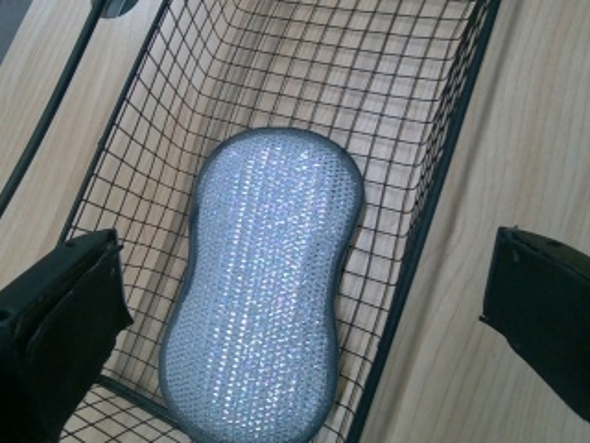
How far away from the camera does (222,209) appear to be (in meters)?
0.222

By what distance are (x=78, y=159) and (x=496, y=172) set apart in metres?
0.267

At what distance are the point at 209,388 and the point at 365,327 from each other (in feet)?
0.283

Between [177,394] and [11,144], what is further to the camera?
[11,144]

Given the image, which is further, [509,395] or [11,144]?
[11,144]

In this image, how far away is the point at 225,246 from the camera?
0.709 feet

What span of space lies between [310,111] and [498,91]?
10.1cm

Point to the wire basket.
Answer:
[432,185]

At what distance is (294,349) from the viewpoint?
0.645ft

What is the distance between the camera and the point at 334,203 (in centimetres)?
21.3

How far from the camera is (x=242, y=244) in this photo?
0.215m

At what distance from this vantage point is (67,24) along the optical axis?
0.996 feet

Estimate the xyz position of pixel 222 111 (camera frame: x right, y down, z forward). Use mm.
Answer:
(-48, -71, 256)

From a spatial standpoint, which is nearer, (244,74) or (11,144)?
(244,74)

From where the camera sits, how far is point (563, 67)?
0.219 metres

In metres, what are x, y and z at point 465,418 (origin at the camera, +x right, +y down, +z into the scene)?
(0.080, 0.093, 0.195)

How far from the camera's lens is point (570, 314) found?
0.076m
